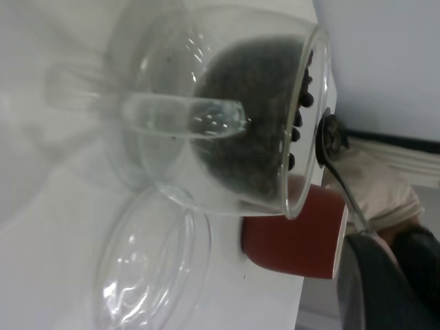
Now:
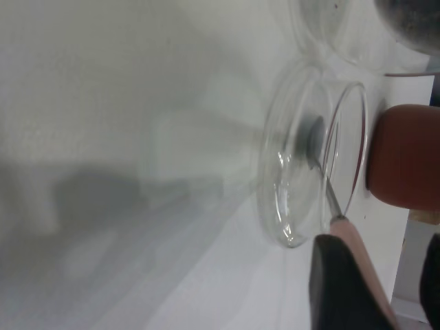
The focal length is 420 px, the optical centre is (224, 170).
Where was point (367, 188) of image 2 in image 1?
[243, 252]
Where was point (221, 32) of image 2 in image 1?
[25, 212]
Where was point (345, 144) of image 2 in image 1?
[209, 228]
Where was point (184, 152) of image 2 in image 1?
out of view
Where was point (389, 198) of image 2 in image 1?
[260, 264]
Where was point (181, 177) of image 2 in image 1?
out of view
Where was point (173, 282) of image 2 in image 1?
out of view
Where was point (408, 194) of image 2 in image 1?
[274, 263]
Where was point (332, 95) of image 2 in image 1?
[186, 198]
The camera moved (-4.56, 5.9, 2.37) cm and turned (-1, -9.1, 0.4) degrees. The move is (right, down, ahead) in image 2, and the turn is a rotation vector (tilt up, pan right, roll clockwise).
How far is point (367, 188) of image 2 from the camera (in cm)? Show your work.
In image 1: (243, 252)
Lens distortion: small
Corrected for the turn = (243, 252) rotated by (1, 9.1, -0.4) degrees = (311, 246)
Parallax in y = 246 - 188 = 58 px
Pixels from centre = 246 - 170 = 76 px
Depth = (focal length * move down - pixels from centre * move ahead) / parallax = (420 * 5.9 - 76 * 2.37) / 58 = (2478 - 180.12) / 58 = 2297.88 / 58 = 39.6 cm
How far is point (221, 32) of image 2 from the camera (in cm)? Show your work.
In image 1: (25, 212)
Lens distortion: small
Corrected for the turn = (25, 212) rotated by (1, 9.1, -0.4) degrees = (102, 203)
Parallax in y = 203 - 32 = 171 px
Pixels from centre = 203 - 170 = 33 px
Depth = (focal length * move down - pixels from centre * move ahead) / parallax = (420 * 5.9 - 33 * 2.37) / 171 = (2478 - 78.21) / 171 = 2399.79 / 171 = 14.0 cm
